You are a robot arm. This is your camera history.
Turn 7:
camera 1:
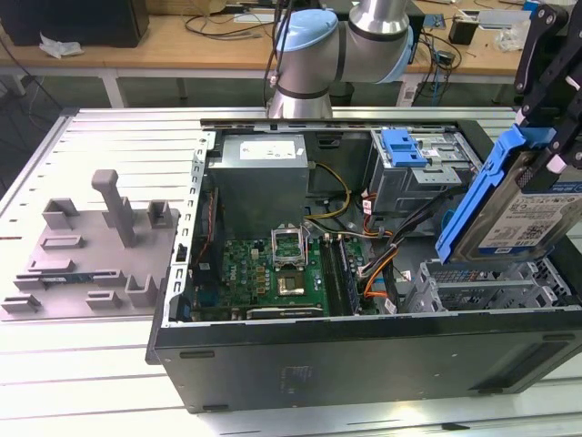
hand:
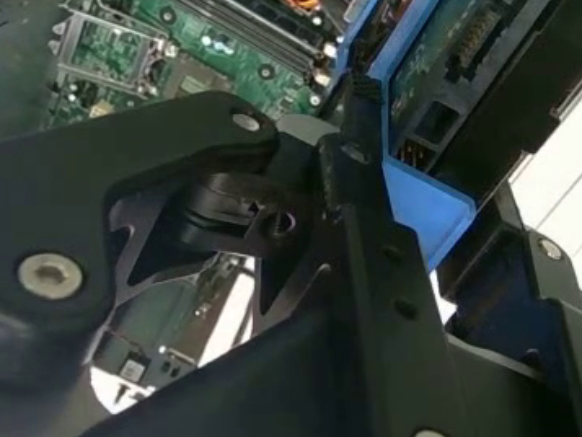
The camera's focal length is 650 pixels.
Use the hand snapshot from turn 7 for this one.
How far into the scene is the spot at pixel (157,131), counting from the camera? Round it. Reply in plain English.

I'd estimate 4 inches.

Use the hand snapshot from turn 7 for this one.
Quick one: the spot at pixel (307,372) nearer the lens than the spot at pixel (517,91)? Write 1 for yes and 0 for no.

1

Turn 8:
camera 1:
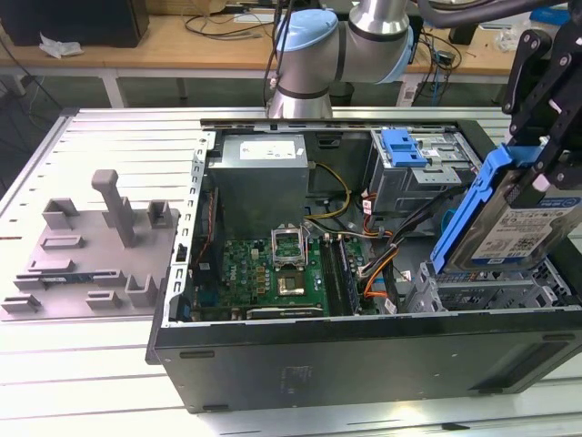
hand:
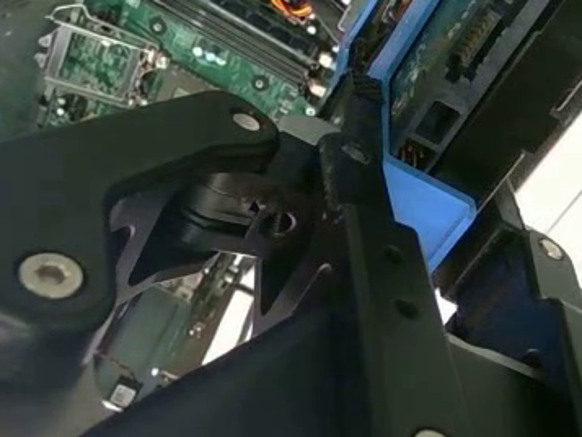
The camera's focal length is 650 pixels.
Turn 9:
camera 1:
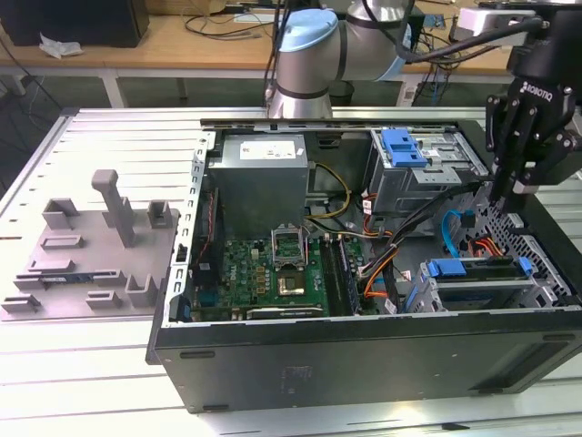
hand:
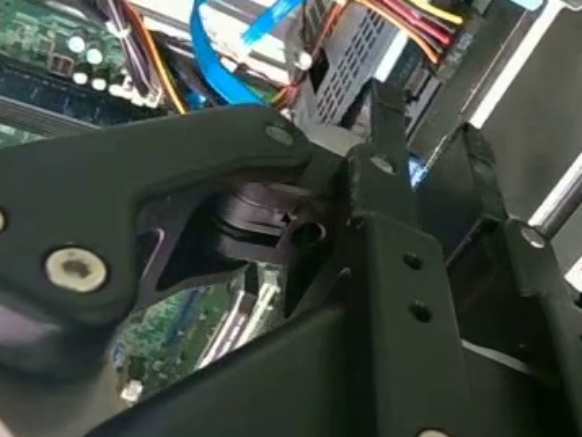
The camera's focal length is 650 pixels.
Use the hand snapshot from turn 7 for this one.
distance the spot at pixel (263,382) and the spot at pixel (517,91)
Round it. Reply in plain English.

Roughly 3 inches in a straight line.

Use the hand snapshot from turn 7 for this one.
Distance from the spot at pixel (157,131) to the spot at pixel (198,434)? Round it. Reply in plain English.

Roughly 2 inches in a straight line.

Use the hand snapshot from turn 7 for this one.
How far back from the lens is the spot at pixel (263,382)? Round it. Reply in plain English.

The depth is 3 inches.

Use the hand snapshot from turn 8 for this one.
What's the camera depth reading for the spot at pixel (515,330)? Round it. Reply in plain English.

About 4 inches.

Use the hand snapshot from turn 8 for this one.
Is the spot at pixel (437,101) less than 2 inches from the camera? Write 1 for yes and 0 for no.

0

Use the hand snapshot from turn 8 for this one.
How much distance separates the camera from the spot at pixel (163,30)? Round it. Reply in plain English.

17 inches, roughly.

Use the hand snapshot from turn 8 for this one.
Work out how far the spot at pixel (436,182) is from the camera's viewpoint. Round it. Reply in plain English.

Around 5 inches.

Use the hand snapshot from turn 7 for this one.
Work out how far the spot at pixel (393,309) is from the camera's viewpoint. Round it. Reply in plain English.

Maybe 3 inches.

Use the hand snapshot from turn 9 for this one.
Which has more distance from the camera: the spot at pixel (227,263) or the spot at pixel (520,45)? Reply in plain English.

Farther: the spot at pixel (520,45)

